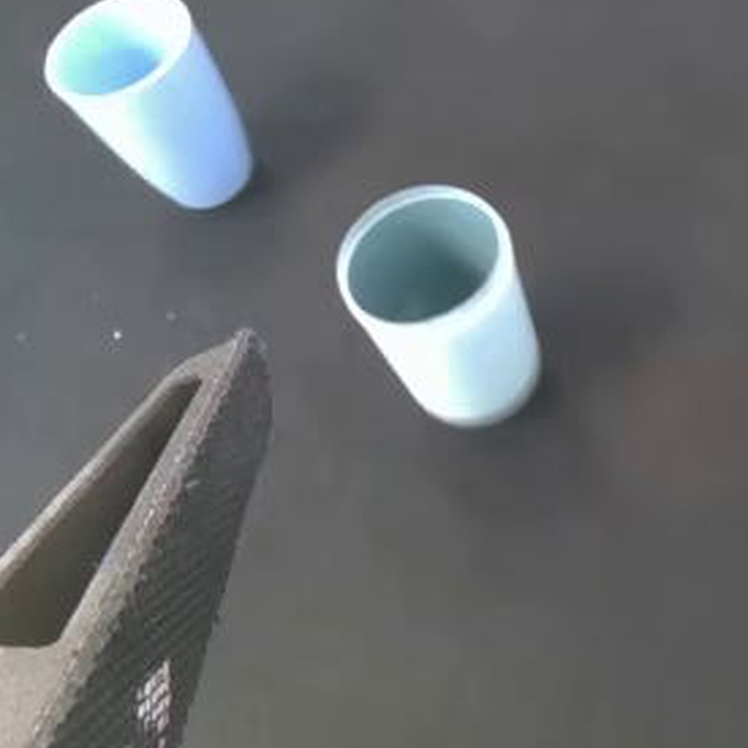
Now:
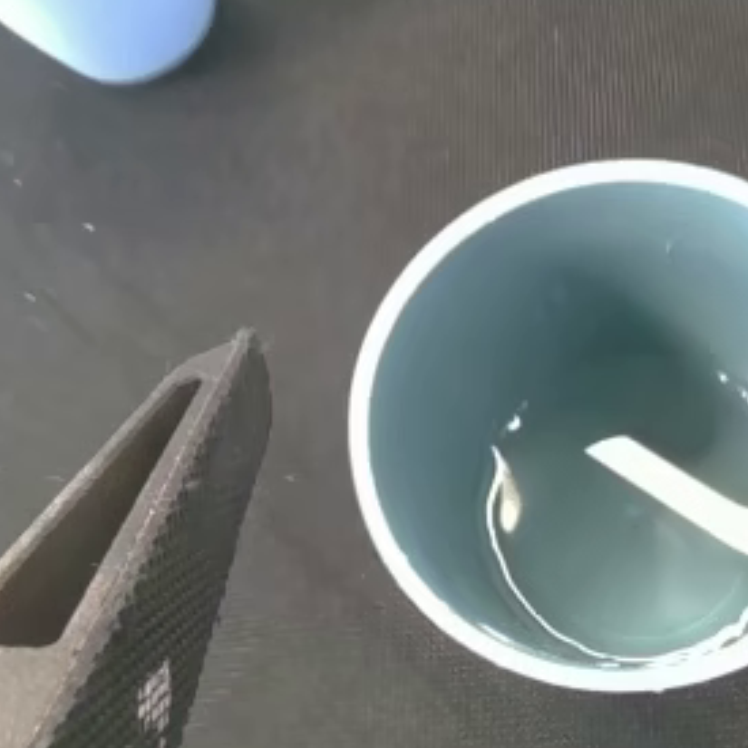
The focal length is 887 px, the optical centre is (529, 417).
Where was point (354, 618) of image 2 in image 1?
[351, 432]
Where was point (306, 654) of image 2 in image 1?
[329, 451]
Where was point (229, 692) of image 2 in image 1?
[295, 473]
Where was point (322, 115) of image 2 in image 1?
[313, 217]
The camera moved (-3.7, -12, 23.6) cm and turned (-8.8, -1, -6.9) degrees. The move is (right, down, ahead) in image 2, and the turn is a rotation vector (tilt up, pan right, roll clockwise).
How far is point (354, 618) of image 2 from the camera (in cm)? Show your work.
In image 1: (351, 432)
Lens distortion: small
With the camera's turn undone = (351, 432) rotated by (8.8, 1, 6.9) degrees = (373, 275)
Parallax in y = 275 − 618 = -343 px
Pixels from centre = 275 − 417 = -142 px
Depth = (focal length × move down − pixels from centre × move ahead) / parallax = (887 × (-12) − (-142) × 23.6) / (-343) = (-10644 − (-3351.2)) / (-343) = -7292.8 / (-343) = 21.3 cm
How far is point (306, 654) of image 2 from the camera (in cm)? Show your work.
In image 1: (329, 451)
Lens distortion: small
With the camera's turn undone = (329, 451) rotated by (8.8, 1, 6.9) degrees = (349, 291)
Parallax in y = 291 − 654 = -363 px
Pixels from centre = 291 − 417 = -126 px
Depth = (focal length × move down − pixels from centre × move ahead) / parallax = (887 × (-12) − (-126) × 23.6) / (-363) = (-10644 − (-2973.6)) / (-363) = -7670.4 / (-363) = 21.1 cm
